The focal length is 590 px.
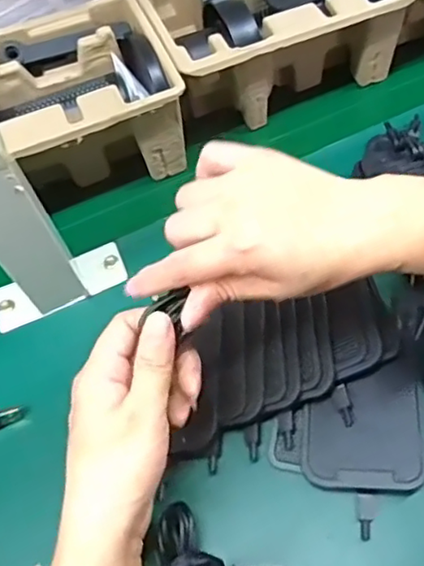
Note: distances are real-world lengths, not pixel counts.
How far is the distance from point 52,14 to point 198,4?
13.4cm

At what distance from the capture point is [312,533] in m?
0.391

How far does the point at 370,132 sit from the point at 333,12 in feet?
0.367

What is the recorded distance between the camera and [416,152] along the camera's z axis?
1.564 feet

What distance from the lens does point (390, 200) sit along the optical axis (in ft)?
1.031

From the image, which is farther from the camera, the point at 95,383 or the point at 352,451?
the point at 352,451

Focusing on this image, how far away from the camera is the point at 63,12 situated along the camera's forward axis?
50.6 centimetres

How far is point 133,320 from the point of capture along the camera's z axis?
35.5 cm

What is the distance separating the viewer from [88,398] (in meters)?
0.328

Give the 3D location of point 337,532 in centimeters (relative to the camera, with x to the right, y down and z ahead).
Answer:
(7.9, 14.9, 38.8)

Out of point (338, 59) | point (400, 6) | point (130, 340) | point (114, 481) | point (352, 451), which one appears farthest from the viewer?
point (338, 59)

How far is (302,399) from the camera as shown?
405 millimetres

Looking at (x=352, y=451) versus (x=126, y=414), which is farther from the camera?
(x=352, y=451)

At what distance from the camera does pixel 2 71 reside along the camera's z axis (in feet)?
1.589

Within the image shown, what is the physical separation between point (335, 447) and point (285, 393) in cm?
4.7

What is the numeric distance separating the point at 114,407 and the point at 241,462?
12.5 cm

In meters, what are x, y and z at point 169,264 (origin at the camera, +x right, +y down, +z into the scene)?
(-0.022, -0.011, 0.324)

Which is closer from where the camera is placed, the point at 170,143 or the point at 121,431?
the point at 121,431

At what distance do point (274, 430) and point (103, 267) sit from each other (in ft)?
0.606

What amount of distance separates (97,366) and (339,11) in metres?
0.348

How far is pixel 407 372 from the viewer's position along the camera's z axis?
0.413 m

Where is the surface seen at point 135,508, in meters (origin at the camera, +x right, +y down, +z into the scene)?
(-0.035, 0.105, 0.314)

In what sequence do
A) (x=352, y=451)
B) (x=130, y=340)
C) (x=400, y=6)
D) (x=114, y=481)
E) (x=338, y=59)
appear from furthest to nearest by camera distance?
(x=338, y=59) → (x=400, y=6) → (x=352, y=451) → (x=130, y=340) → (x=114, y=481)
